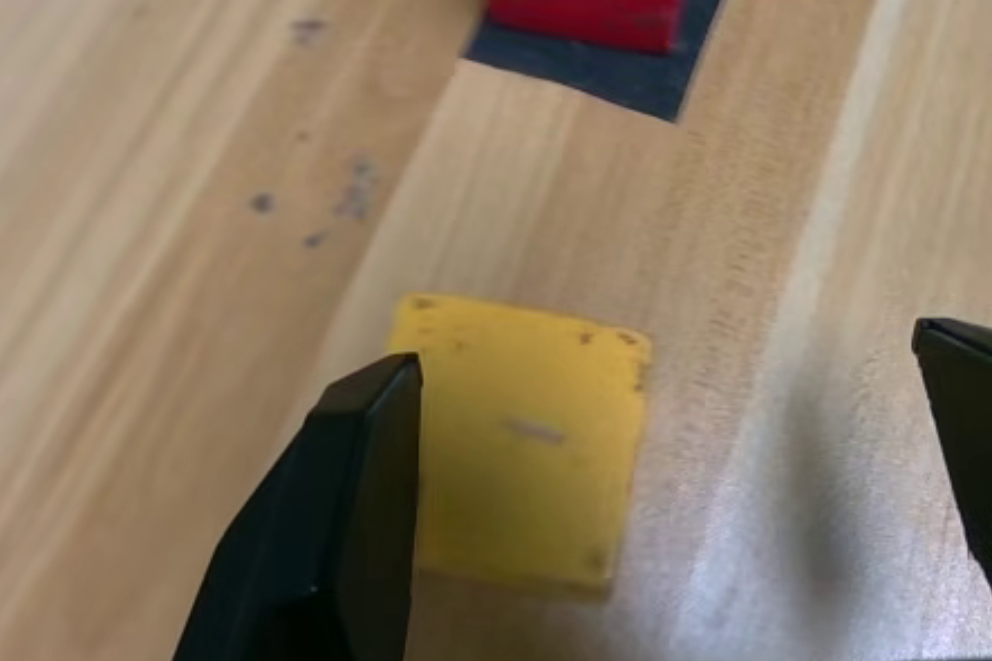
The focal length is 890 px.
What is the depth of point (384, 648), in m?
0.090
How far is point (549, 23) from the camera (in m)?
0.187
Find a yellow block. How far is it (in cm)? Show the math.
Location: (534, 395)
Endpoints: (483, 576), (529, 309)
Size in the image = sqrt((529 - 483)^2 + (576 - 309)^2) = 271 px
Actual size ≈ 4.2 cm
Depth = focal length * actual size / size in the image = 890 * 4.2 / 271 = 13.8 cm
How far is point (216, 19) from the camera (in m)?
0.194
